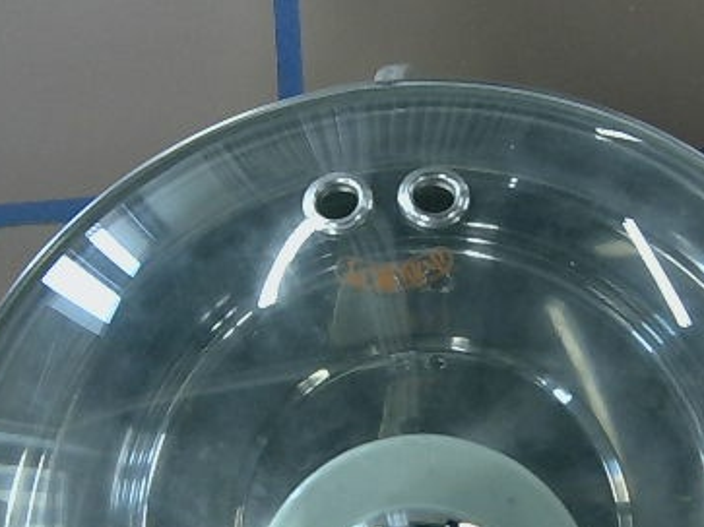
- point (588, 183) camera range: 0.202 m
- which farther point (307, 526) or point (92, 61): point (92, 61)
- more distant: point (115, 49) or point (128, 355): point (115, 49)
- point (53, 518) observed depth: 0.211 m
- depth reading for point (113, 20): 0.382 m
